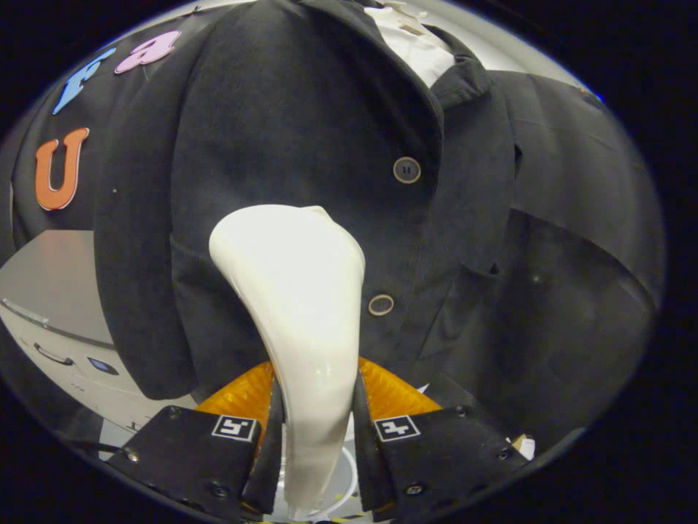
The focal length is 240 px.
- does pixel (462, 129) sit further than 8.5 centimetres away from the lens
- Yep.
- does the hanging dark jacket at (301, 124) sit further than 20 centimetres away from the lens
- Nope.
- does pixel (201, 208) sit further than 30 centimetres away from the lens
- Nope.
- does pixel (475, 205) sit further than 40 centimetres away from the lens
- Nope.
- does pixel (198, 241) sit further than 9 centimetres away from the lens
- Yep.
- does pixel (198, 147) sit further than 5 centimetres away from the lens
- Yep.
